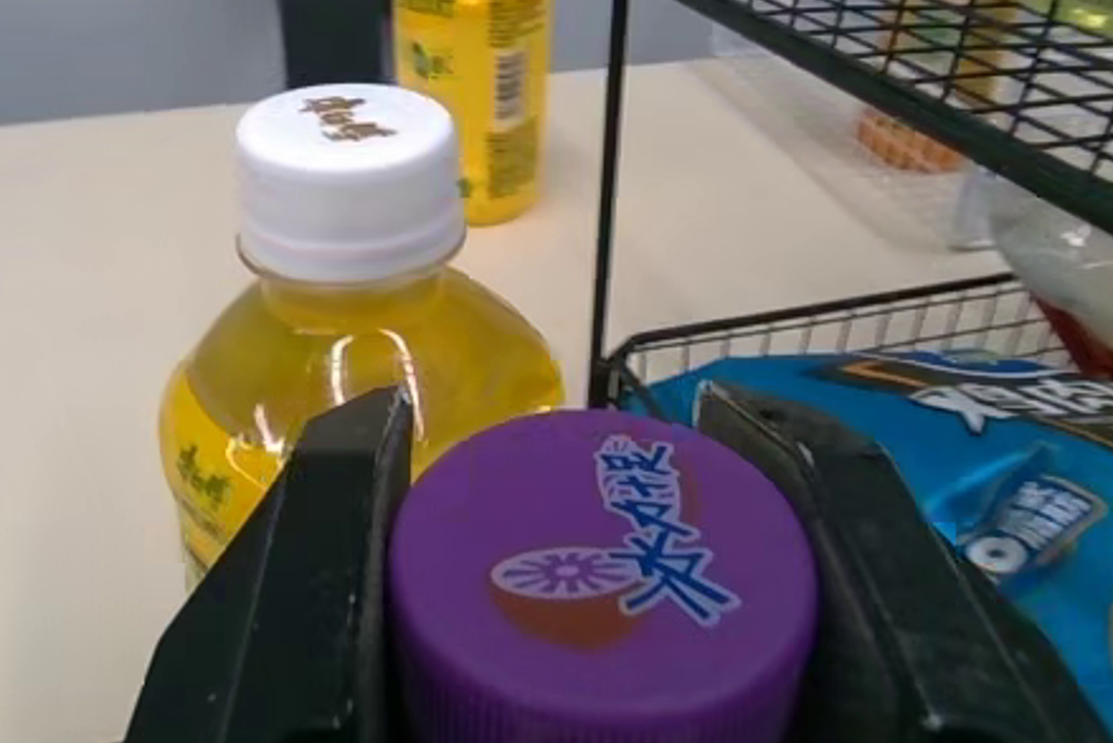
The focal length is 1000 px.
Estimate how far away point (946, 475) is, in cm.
18.2
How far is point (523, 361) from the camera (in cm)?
14.6
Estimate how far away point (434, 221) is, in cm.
12.7
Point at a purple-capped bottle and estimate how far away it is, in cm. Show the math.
Location: (607, 592)
Edges: (396, 655), (804, 655)
Apparent size = 804 − 396 = 408 px
Real size ≈ 2.6 cm
Distance = focal length × real size ÷ apparent size = 1000 × 2.6 ÷ 408 = 6.4 cm
